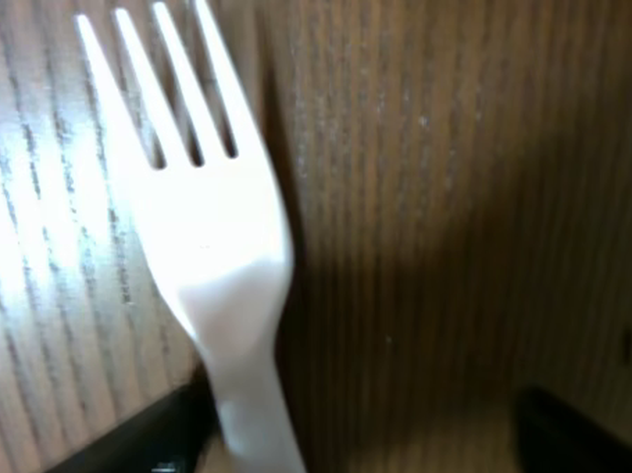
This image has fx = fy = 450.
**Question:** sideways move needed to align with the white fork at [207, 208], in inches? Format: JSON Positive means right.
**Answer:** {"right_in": -1.0}

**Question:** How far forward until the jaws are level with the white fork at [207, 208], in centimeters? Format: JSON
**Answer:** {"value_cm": 0.5}

